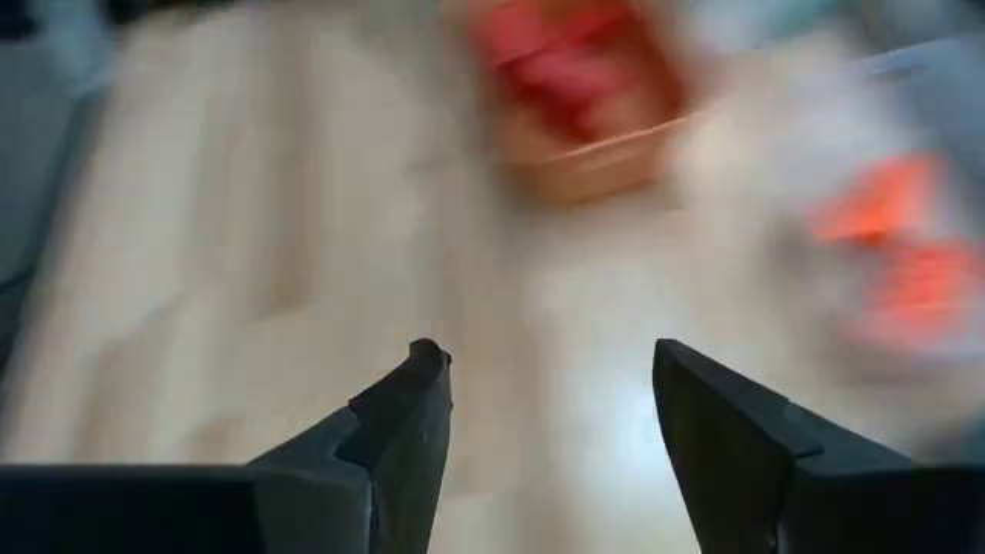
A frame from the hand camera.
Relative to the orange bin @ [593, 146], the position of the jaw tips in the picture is lower.
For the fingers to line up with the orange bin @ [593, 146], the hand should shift 0.05 metres to the right.
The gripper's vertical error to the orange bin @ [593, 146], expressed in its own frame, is 0.02 metres up.
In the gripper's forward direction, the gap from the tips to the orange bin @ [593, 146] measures 0.23 metres.
